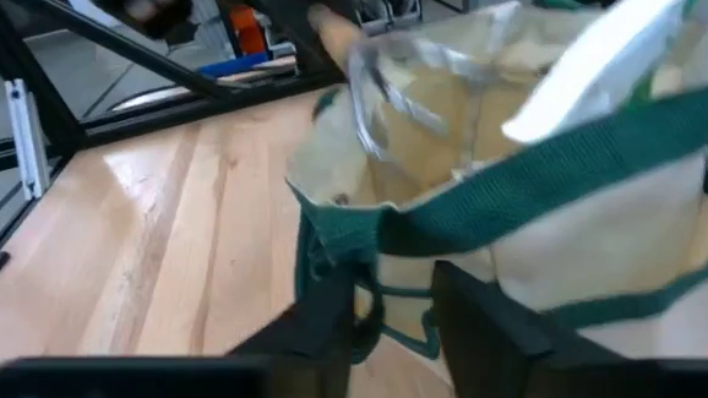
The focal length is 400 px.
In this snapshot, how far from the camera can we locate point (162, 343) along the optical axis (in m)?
0.258

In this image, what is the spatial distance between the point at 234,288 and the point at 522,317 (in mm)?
249

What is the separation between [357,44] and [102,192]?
387 mm

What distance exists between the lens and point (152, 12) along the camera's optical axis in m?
0.229

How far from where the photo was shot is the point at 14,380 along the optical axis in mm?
35

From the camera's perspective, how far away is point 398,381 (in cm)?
21.0

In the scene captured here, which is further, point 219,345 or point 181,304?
point 181,304

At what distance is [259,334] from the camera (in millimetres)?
65

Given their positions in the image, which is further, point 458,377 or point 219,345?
point 219,345

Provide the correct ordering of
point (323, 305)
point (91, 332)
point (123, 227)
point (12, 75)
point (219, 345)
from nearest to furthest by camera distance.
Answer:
point (323, 305) < point (219, 345) < point (91, 332) < point (123, 227) < point (12, 75)

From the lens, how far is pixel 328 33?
0.186 m

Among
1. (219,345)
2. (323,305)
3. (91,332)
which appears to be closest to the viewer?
(323,305)

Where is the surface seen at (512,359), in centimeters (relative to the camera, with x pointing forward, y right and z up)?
(6.2, 2.5, -2.5)

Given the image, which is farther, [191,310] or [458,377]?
[191,310]

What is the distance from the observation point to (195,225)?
35.7 centimetres

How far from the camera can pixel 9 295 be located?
32.7cm

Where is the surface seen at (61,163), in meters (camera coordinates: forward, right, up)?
(0.521, -0.386, 0.047)

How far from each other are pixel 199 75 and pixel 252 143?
14.8cm

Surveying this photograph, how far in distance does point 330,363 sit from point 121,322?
276 millimetres

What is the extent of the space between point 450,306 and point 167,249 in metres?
0.307

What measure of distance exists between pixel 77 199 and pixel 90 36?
20.0cm

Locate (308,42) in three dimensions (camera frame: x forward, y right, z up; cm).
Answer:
(19.9, -2.3, 7.8)

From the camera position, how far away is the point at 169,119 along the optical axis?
1.797 ft
